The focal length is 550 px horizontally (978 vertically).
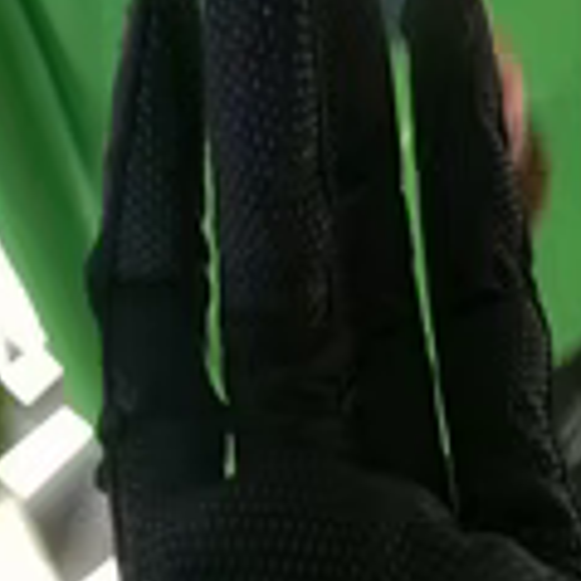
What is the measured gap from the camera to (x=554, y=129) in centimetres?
133.4

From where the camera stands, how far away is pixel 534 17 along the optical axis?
4.208 ft

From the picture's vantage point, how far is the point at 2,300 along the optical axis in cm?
257.3

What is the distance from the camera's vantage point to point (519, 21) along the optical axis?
128.0cm

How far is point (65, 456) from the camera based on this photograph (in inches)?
132.88

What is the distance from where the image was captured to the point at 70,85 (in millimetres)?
1362

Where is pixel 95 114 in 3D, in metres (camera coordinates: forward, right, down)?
(1.377, -0.473, -0.244)

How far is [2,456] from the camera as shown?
8.392 ft

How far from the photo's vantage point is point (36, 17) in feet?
4.352

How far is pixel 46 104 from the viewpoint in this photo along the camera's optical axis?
1359 millimetres

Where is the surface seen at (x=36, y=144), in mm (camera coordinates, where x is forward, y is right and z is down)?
(1366, -604, -201)
